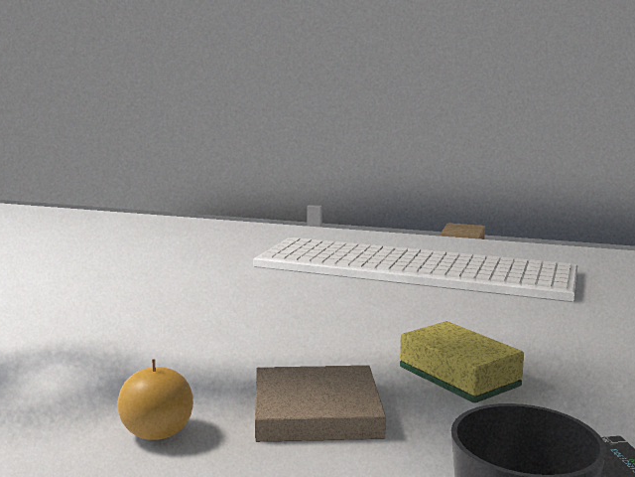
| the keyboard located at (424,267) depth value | 103 centimeters |
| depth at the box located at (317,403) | 63 centimeters |
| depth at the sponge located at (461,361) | 68 centimeters |
